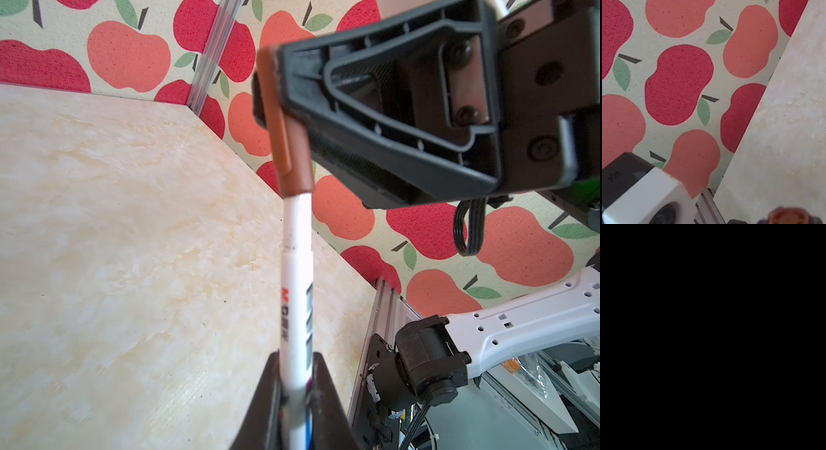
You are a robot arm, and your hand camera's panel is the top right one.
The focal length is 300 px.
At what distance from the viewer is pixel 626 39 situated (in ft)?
2.24

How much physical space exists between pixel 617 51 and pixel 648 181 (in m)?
0.57

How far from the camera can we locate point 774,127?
2.117 ft

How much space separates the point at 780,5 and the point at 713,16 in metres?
0.19

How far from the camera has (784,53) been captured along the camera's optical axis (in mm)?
722

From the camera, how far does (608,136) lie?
726mm

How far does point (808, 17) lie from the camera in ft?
2.26

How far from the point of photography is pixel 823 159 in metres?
0.48

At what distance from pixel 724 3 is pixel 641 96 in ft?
0.92

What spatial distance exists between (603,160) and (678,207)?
610 millimetres

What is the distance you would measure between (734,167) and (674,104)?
0.20 metres

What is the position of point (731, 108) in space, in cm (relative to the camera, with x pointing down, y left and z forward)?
(-1.1, -5.4, 79.2)

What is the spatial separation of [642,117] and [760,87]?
30.0 cm

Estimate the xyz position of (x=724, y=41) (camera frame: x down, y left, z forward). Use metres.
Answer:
(-0.169, -0.032, 0.745)

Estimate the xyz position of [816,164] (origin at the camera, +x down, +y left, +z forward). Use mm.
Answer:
(83, -177, 492)

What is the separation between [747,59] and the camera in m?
0.77

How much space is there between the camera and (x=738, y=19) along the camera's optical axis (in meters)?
0.74

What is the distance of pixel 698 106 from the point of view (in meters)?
0.76
